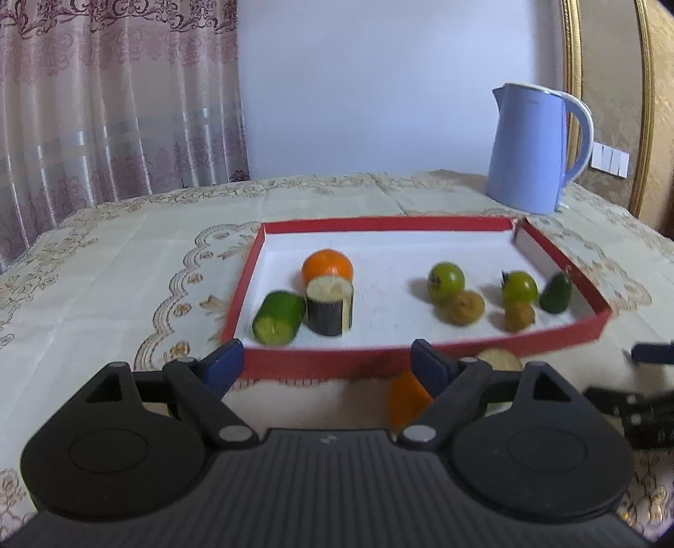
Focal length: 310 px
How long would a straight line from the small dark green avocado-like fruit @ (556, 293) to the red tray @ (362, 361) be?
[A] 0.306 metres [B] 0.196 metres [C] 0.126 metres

B

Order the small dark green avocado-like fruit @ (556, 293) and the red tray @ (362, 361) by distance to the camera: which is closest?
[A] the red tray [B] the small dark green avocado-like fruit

A

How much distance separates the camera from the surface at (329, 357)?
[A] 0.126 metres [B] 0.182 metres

B

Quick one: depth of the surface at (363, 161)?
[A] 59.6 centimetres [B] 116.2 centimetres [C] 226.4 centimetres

B

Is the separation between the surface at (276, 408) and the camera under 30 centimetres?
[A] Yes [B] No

A

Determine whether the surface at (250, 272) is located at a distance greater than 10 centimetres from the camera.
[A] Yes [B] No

A

